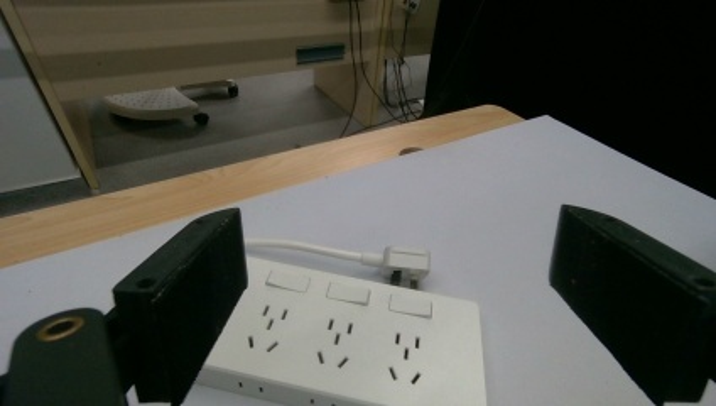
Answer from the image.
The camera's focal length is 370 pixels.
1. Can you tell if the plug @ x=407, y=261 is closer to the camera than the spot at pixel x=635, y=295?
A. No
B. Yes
A
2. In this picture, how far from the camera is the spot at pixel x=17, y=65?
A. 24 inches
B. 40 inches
B
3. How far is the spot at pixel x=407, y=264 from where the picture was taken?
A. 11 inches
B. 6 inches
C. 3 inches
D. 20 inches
A
